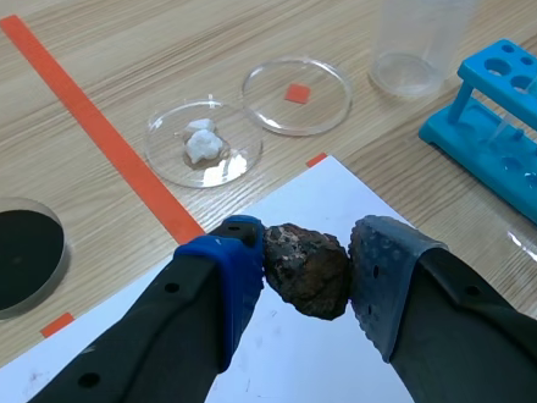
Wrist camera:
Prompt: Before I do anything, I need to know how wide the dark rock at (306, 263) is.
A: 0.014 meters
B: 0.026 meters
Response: B

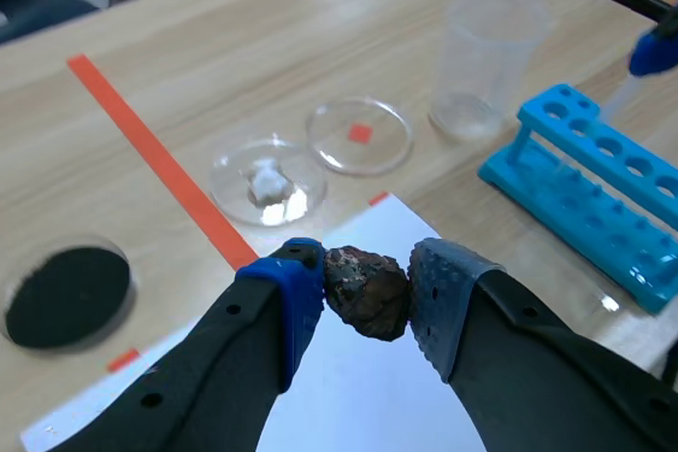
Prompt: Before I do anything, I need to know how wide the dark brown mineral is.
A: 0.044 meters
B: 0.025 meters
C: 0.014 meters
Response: B

